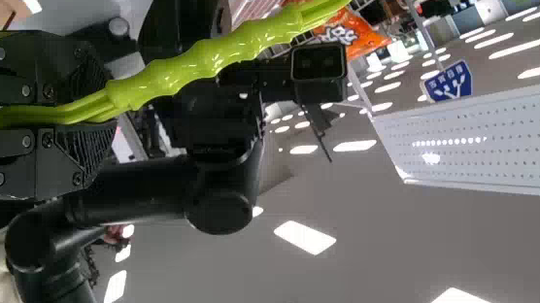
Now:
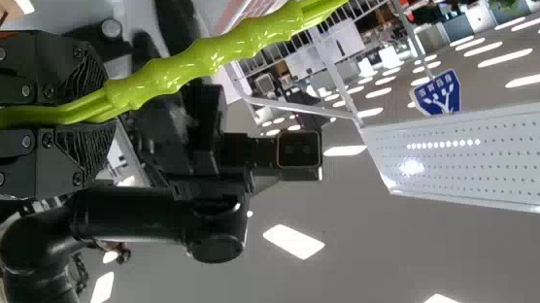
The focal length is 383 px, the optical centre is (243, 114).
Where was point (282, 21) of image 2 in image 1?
moved
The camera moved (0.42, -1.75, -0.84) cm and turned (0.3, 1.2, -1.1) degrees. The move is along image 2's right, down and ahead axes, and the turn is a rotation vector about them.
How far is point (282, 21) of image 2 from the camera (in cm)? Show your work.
In image 1: it moved, so can't triangulate
Depth ≈ 13.0 cm
